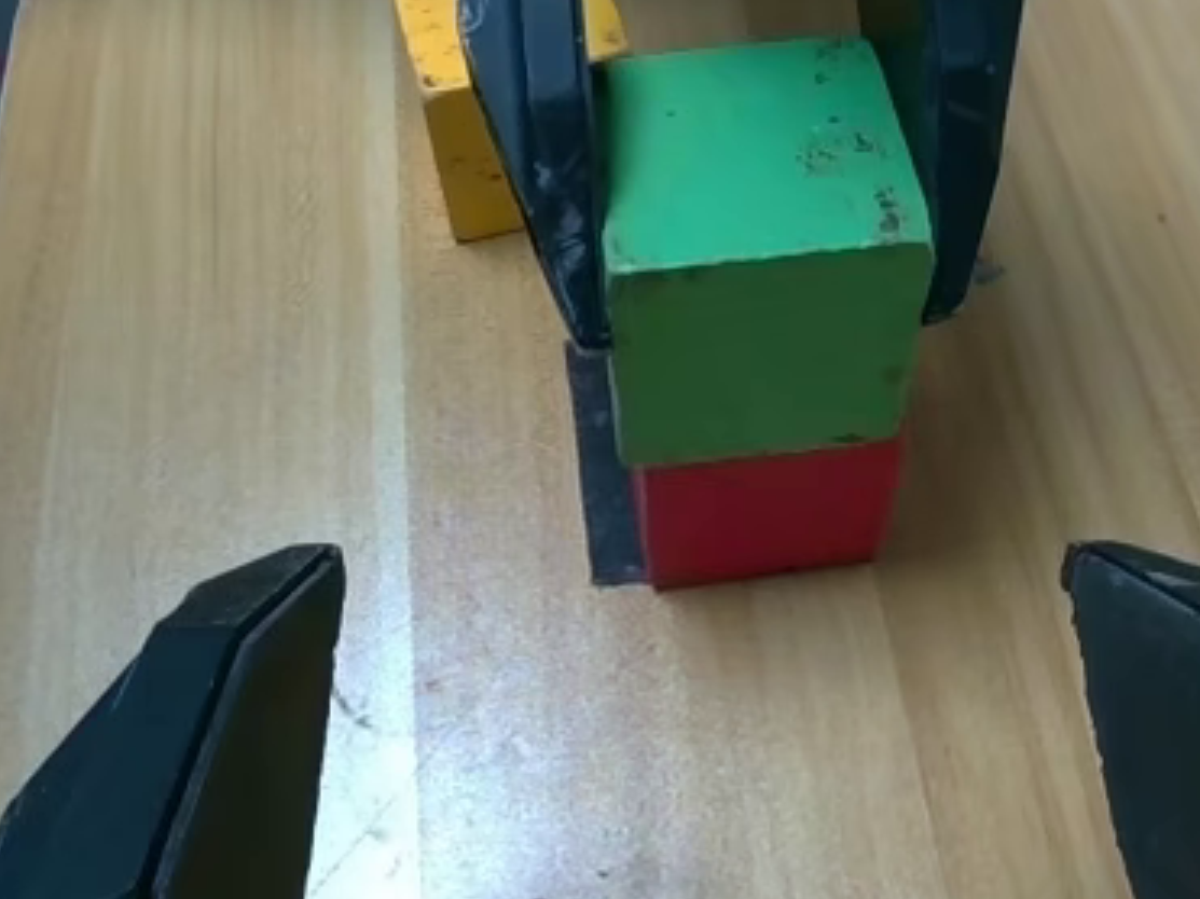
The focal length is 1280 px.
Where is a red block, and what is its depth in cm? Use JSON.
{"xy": [722, 522], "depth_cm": 20.1}
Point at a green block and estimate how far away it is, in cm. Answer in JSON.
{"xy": [764, 231], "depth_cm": 15.1}
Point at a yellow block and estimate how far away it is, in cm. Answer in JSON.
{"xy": [428, 4], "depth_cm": 23.8}
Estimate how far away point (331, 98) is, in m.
0.280
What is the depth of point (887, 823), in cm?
19.6
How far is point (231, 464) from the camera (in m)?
0.235
